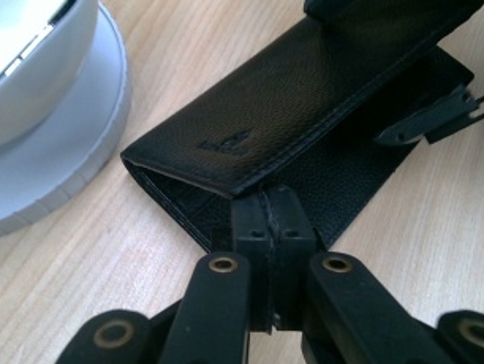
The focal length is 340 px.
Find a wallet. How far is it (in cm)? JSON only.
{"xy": [283, 124], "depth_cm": 11.5}
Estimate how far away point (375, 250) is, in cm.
16.9
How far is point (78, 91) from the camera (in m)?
0.171
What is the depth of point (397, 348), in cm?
5.0
